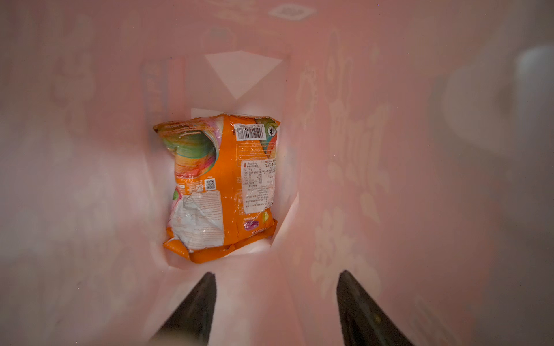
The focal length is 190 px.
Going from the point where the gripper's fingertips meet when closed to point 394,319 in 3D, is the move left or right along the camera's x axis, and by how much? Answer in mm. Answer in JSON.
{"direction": "right", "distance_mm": 74}

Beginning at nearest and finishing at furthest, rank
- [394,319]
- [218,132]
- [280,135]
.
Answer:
1. [394,319]
2. [218,132]
3. [280,135]

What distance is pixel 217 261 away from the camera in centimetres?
23.6

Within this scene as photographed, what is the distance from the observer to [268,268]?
235mm

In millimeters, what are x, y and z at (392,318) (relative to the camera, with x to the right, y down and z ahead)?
(73, 88, 122)

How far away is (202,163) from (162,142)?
4.7 cm

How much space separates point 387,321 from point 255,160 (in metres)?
0.198

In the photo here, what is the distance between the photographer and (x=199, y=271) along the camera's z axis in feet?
0.745

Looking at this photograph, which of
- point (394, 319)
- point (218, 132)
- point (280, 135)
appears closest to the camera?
point (394, 319)

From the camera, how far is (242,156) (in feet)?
0.770

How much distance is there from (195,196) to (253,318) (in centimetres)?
13.5

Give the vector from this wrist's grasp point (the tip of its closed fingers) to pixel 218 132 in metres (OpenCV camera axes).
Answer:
(-0.064, -0.089, 0.126)

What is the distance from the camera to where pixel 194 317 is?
7.0 centimetres

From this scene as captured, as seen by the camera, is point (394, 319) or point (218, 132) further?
point (218, 132)

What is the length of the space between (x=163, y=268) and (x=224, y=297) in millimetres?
78

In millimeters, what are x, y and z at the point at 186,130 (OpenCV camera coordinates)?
(-95, -38, 207)

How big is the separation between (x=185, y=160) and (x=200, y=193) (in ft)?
0.123

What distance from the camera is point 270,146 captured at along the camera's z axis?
0.818ft

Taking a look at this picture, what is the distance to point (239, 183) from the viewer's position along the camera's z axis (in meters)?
0.240

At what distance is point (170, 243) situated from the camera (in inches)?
9.33

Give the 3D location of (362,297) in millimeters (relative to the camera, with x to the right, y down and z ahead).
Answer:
(33, 46, 74)

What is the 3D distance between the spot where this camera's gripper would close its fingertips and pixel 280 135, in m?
0.194

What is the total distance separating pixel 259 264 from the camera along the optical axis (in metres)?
0.238

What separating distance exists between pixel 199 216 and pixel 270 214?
96mm
